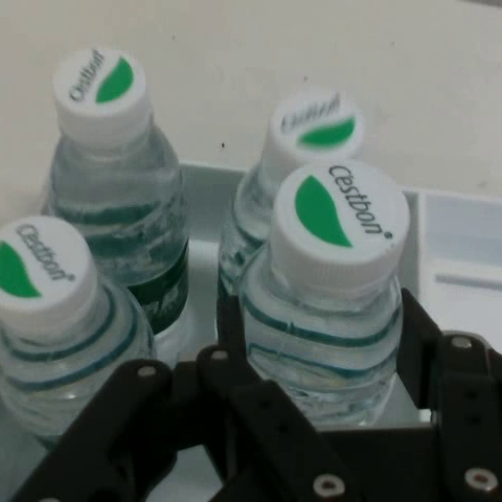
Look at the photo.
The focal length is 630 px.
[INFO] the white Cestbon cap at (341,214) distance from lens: 15.6 cm
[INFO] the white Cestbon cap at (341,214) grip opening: 3.2 cm
